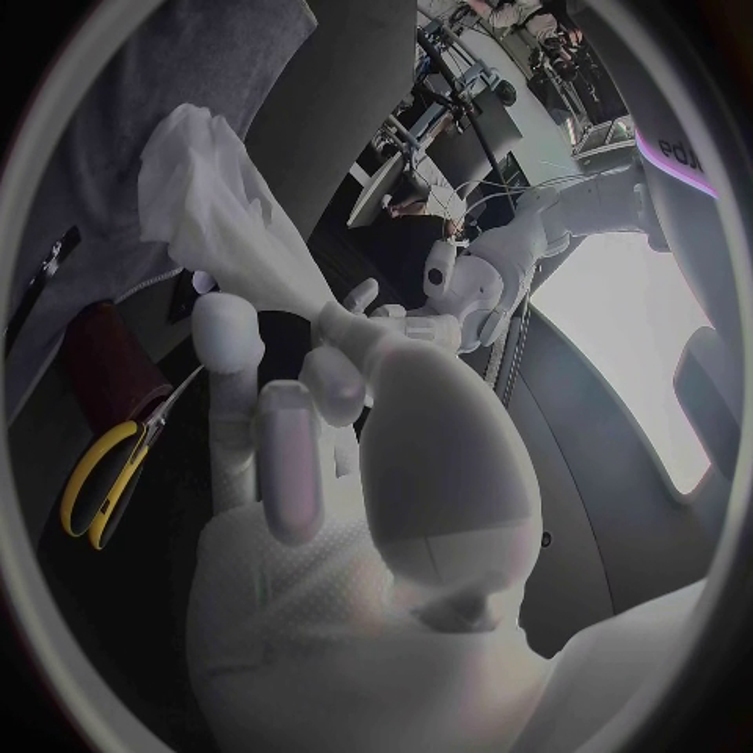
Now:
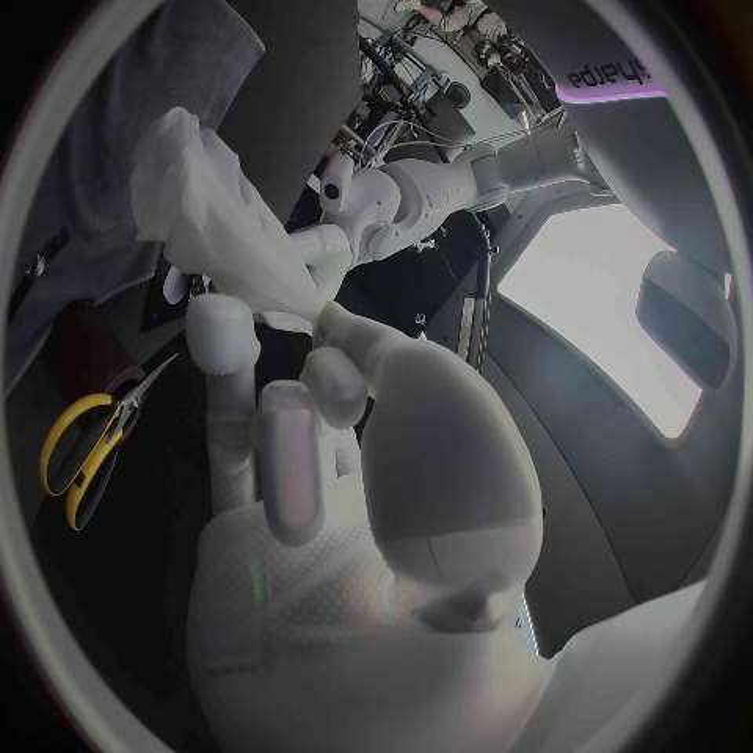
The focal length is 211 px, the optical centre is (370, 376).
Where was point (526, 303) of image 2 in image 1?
[556, 320]
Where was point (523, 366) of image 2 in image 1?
[546, 384]
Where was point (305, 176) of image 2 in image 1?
[347, 164]
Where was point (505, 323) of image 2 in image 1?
[533, 337]
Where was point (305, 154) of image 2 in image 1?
[350, 141]
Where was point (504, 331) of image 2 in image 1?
[531, 345]
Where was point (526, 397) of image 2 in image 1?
[546, 417]
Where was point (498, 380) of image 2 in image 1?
[520, 394]
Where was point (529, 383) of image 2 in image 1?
[551, 403]
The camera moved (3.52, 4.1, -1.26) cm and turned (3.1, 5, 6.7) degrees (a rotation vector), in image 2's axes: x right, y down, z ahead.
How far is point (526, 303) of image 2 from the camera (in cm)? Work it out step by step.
Same point in image 1: (556, 320)
Lens distortion: too large to triangulate
Depth by eye ≈ 155.5 cm
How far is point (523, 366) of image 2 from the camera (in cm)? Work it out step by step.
Same point in image 1: (546, 384)
Lens distortion: too large to triangulate
Depth by eye ≈ 148.3 cm
